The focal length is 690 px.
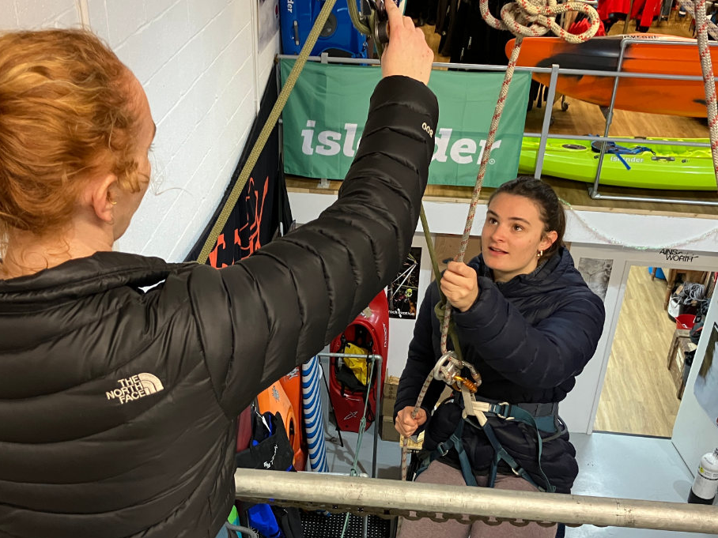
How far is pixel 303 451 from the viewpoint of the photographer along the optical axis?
4.57 m

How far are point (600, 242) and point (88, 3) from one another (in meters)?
3.66

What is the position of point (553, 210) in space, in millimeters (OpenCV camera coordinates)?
(546, -164, 1952)

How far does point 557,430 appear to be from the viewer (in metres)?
1.86

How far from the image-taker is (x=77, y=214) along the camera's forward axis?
0.73 metres

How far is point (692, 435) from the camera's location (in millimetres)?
5244

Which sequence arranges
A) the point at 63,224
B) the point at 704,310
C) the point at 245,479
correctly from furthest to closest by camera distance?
1. the point at 704,310
2. the point at 245,479
3. the point at 63,224

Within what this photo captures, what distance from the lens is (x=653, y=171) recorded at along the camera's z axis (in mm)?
4634

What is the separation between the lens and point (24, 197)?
0.67 m

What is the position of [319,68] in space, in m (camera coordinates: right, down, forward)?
(-0.24, -1.23, 4.23)

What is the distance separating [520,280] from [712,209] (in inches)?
131

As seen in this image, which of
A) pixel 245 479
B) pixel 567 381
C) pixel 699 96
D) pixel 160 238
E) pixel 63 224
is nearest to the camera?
pixel 63 224

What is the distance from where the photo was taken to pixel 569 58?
16.2 feet

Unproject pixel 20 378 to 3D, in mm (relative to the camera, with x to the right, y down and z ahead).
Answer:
(-324, 105, 659)

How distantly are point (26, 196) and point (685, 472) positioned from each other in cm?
570

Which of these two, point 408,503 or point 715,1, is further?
point 715,1

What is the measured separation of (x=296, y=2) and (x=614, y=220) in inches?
99.1

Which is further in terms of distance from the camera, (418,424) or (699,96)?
(699,96)

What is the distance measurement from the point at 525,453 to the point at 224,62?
2177 mm

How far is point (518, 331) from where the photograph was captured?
4.99 ft

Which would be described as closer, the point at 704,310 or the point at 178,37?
the point at 178,37

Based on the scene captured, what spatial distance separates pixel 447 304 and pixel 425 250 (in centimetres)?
365

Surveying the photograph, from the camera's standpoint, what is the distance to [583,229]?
4.60m
